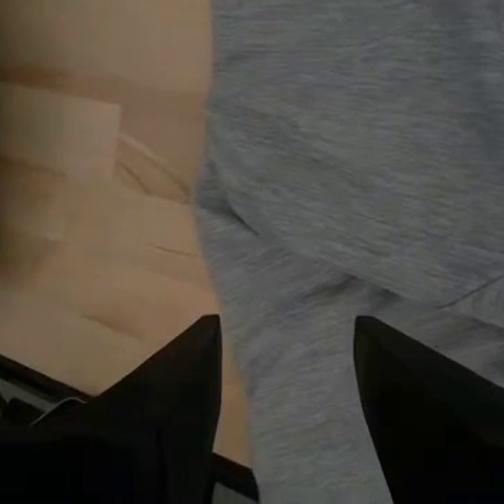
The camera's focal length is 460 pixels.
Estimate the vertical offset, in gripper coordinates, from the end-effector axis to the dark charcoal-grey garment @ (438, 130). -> Up 0.037 m
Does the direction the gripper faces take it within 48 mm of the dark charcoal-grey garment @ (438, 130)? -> No
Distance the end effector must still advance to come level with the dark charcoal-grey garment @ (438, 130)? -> About 0.110 m
